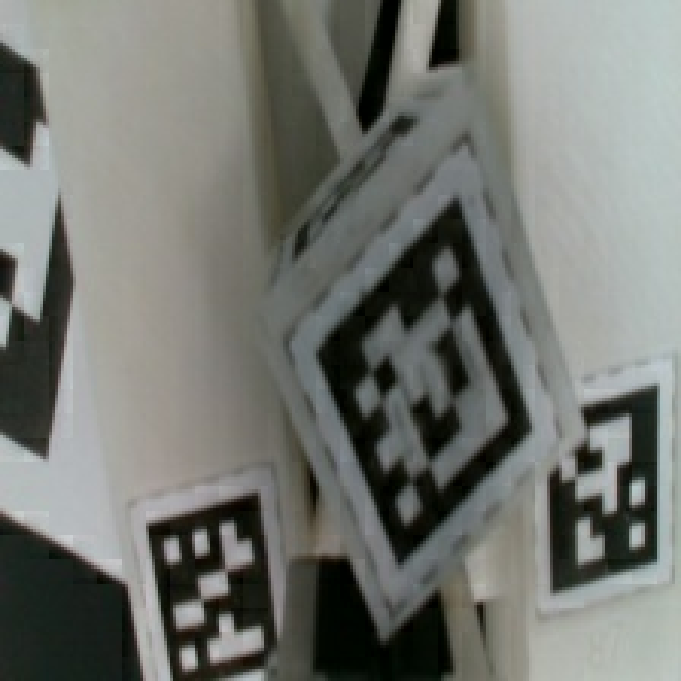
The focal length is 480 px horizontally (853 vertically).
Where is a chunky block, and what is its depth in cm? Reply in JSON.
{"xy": [411, 345], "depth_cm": 5.9}
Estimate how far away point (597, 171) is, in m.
0.08
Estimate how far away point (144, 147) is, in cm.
7.6
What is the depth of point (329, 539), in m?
0.09
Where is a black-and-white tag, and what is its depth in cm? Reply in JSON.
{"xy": [603, 515], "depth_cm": 8.7}
